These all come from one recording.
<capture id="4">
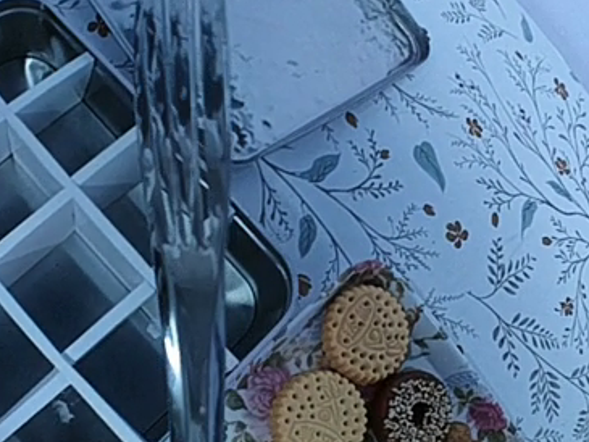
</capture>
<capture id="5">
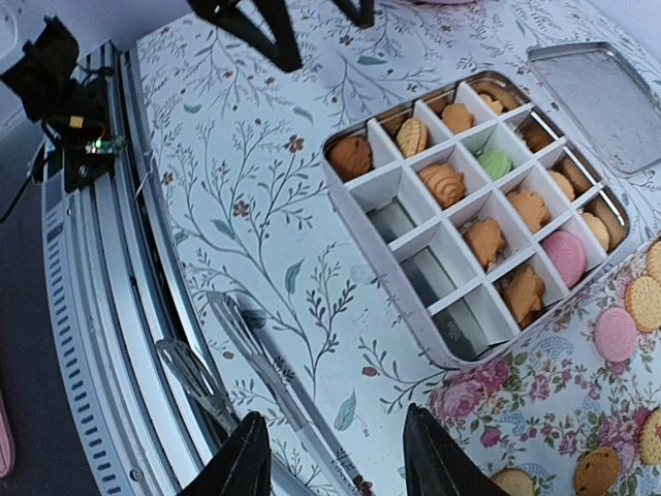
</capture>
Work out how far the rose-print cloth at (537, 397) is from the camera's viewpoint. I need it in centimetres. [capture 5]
Approx. 20.7 centimeters

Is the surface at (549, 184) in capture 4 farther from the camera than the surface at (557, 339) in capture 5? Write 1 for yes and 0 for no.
1

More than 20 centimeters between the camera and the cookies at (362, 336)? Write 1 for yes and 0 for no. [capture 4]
1

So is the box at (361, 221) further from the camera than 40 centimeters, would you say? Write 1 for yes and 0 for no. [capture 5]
0

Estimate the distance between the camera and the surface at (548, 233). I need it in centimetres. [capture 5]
Approx. 20.4 centimeters

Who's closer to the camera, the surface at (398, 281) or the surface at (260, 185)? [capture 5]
The surface at (398, 281)

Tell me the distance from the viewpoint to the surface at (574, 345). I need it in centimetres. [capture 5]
Approx. 21.6 centimeters

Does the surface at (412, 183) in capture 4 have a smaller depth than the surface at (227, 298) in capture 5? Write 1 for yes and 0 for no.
0

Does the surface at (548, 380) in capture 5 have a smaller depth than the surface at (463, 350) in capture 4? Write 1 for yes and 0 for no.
1

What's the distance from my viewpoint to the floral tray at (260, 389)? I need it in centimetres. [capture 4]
Approx. 24.7 centimeters

